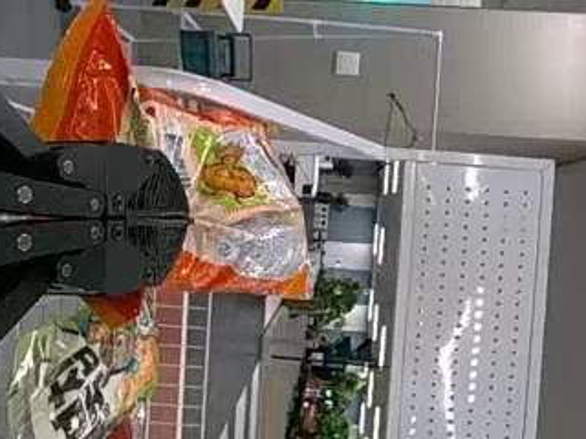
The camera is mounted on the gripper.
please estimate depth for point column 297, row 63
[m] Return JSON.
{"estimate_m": 2.16}
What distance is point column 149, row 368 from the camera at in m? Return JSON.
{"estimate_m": 0.47}
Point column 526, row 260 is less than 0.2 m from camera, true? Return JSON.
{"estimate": false}
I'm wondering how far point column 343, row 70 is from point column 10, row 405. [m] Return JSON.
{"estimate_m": 2.11}
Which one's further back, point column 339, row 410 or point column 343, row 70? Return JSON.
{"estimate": "point column 339, row 410"}
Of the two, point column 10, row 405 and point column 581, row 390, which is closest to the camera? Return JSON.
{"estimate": "point column 10, row 405"}
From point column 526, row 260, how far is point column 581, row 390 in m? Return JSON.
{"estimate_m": 2.37}
